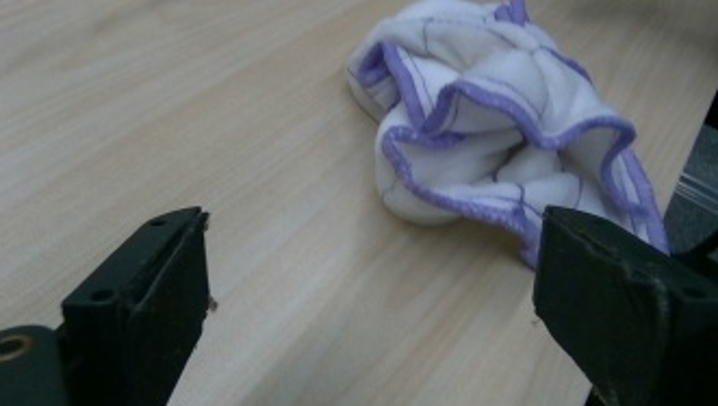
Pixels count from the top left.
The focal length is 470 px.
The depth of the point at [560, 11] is 30.9 centimeters.
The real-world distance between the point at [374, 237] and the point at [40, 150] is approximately 13.3 centimeters.
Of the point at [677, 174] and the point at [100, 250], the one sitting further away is the point at [677, 174].
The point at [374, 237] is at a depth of 17.8 centimeters.
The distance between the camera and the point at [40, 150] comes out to 17.4 centimeters.
